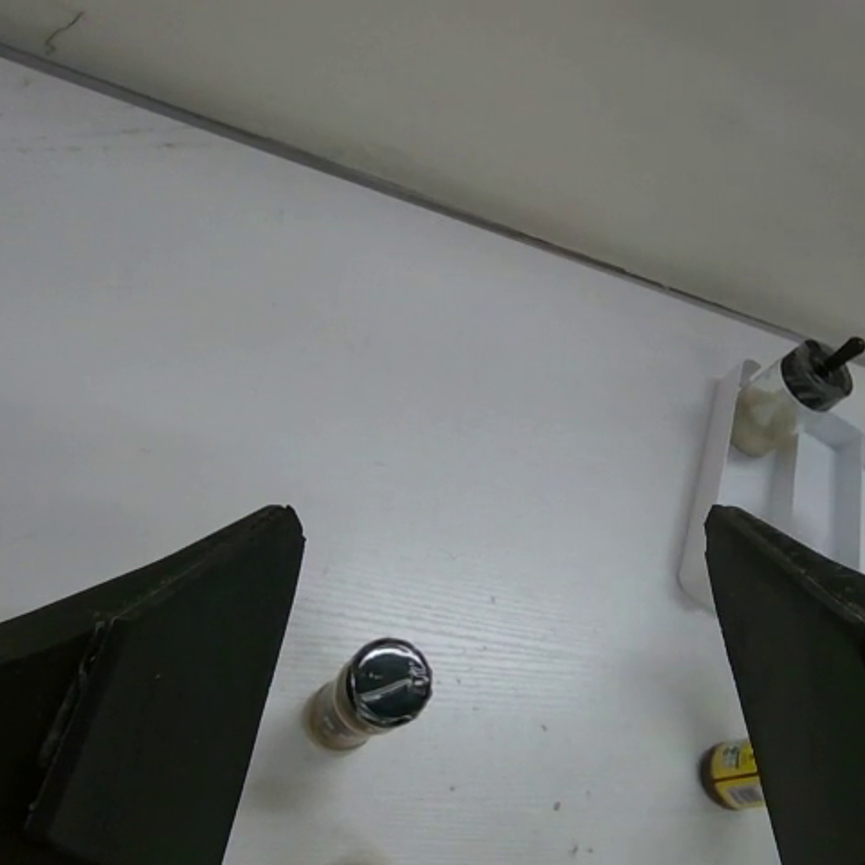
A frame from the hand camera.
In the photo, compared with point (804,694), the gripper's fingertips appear higher.
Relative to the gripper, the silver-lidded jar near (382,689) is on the left.
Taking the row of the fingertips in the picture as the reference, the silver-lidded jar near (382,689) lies below it.
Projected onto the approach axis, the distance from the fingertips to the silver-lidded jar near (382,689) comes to 1.4 inches.
